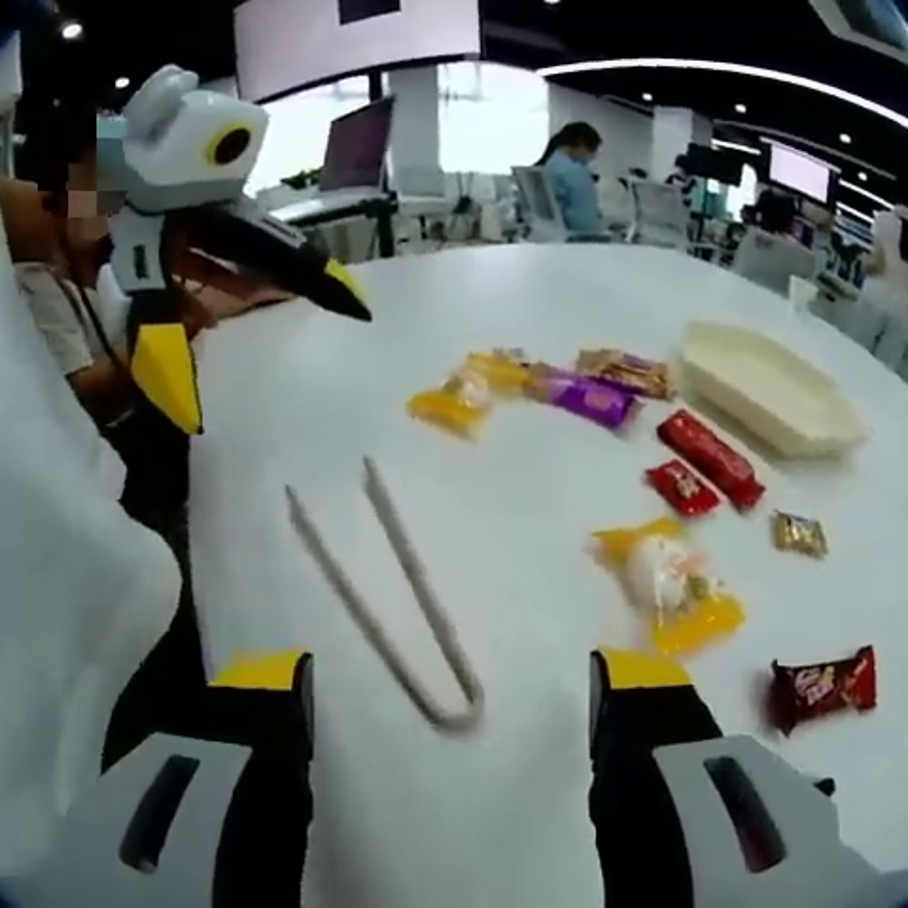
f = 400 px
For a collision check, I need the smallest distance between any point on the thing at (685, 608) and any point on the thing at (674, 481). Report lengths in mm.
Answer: 15 mm
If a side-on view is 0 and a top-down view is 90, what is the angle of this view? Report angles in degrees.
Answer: 40°
